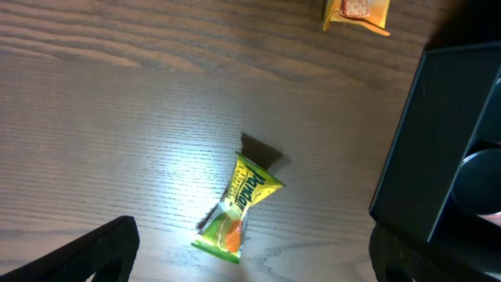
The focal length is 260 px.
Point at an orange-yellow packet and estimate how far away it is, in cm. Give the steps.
Position in the image: (369, 18)
Opposite edges: (324, 18), (386, 18)
Apparent size = 386 - 324 = 62 px
Physical size ≈ 5.2 cm
Distance from the camera = focal length × physical size / apparent size = 260 × 5.2 / 62 = 21.8 cm
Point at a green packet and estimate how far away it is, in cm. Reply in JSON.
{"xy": [253, 184], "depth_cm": 23.8}
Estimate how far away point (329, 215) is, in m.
0.29
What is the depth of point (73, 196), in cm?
27.2
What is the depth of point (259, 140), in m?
0.26
